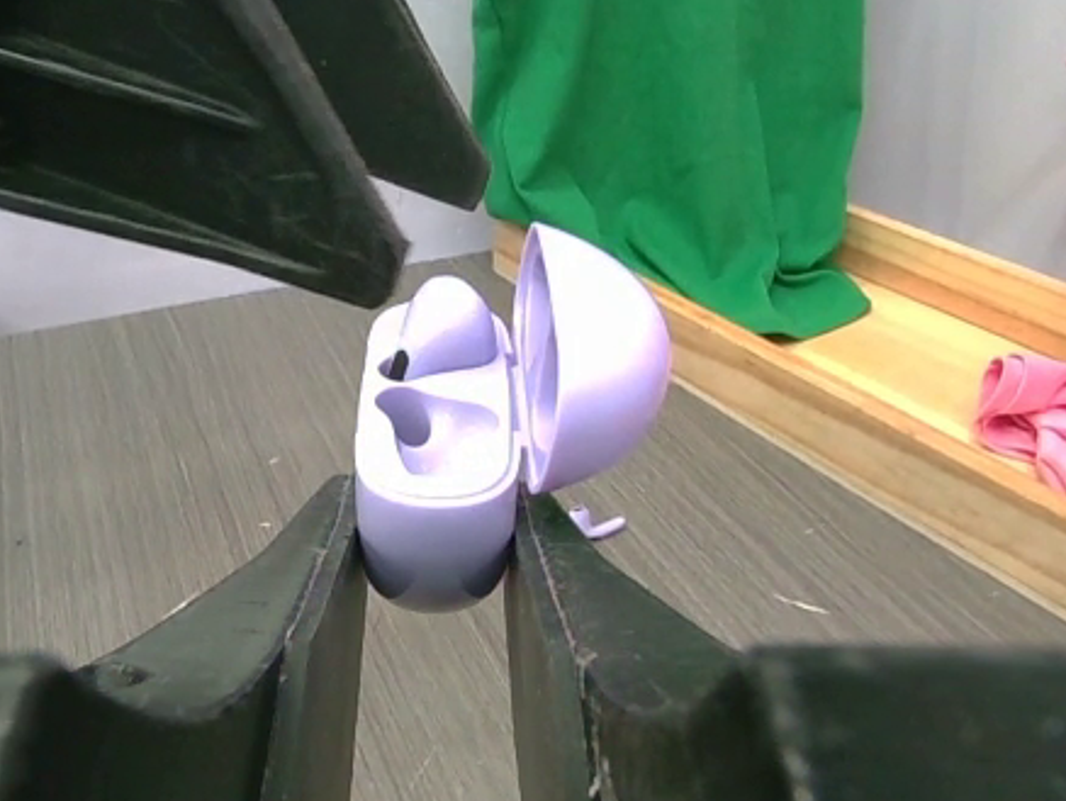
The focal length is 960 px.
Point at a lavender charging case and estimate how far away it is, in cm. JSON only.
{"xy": [556, 410], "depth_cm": 10.7}
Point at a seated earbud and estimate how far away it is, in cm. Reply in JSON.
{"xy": [449, 325], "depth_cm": 13.2}
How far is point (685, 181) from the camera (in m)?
0.682
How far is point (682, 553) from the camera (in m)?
0.478
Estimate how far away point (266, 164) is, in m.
0.159
